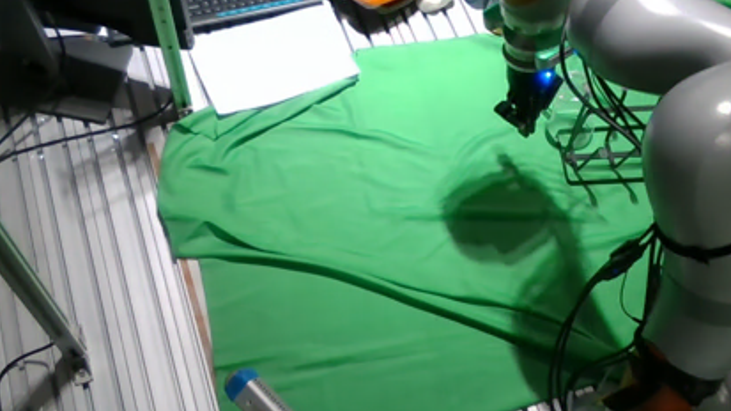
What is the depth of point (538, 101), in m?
1.283
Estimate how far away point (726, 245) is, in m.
0.812
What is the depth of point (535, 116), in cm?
131.8
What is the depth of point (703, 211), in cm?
78.4
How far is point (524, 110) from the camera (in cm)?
127.4
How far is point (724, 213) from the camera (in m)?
0.784
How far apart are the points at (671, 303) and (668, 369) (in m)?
0.078
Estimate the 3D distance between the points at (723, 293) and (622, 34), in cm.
29.8
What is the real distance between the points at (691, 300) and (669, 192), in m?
0.160
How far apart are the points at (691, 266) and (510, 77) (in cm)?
47.4
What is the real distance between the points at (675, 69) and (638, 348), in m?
0.332
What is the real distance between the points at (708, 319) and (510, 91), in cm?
50.5
